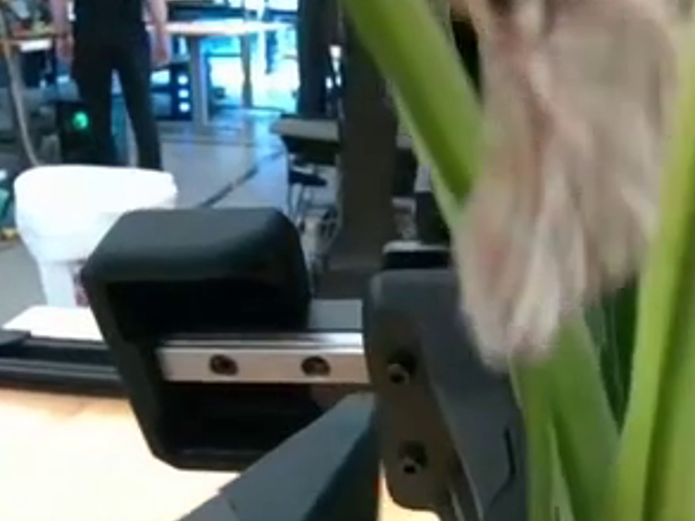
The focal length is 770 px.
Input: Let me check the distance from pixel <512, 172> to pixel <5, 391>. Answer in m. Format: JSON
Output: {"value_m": 0.723}
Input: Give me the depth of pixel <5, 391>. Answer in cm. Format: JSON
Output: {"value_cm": 71.0}
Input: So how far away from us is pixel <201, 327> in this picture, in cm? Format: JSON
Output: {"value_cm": 16.9}
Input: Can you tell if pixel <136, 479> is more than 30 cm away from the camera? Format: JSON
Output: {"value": true}
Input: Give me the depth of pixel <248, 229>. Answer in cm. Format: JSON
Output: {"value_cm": 15.4}
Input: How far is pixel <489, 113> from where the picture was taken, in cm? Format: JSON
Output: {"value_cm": 7.1}
